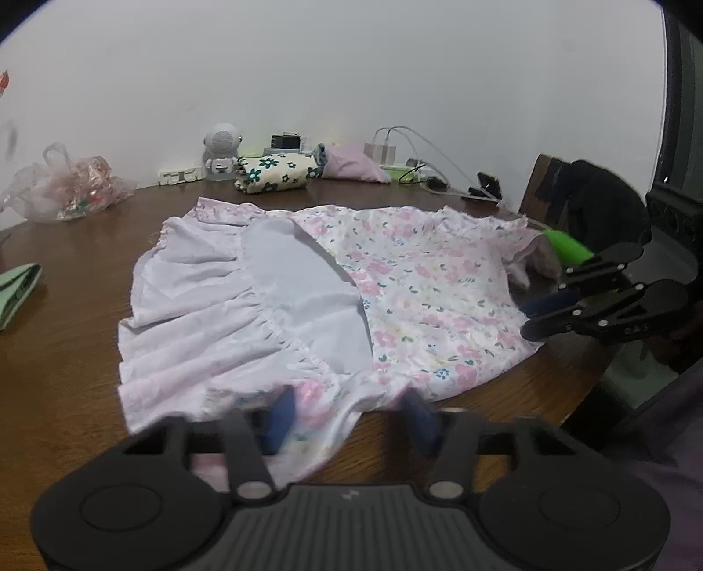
the chair seen at column 541, row 185 vs the folded floral cloth seen at column 277, row 174 depth delta: 16.2 in
measured distance the pink pouch seen at column 352, row 169 to the chair seen at column 541, row 185: 28.1 in
lens-to-pink floral dress seen at column 418, row 281 distance: 10.9 in
sensor-to-pink pouch seen at column 352, row 169 distance: 26.6 in
